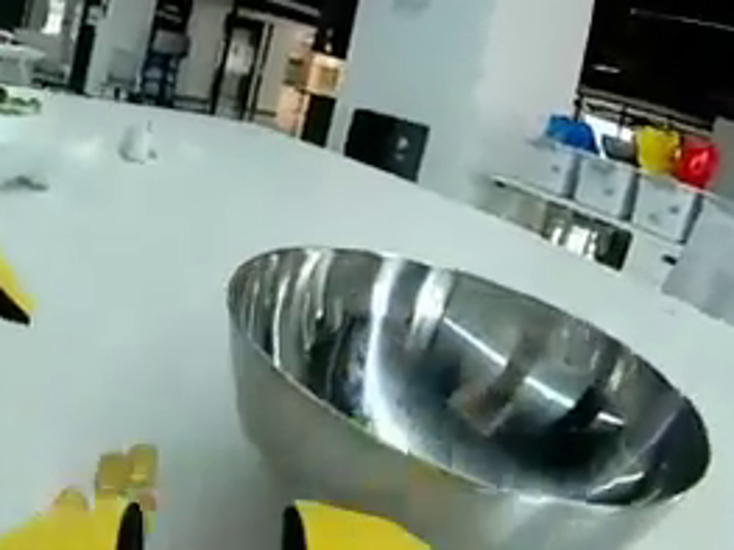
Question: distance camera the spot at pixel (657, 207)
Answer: 221.3 cm from the camera.

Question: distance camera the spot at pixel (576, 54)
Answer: 317.9 cm from the camera.

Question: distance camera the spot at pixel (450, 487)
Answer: 13.6 cm from the camera.

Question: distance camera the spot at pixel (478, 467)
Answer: 24.5 cm from the camera.

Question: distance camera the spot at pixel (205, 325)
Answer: 37.7 cm from the camera.

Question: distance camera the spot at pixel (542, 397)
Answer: 26.2 cm from the camera.

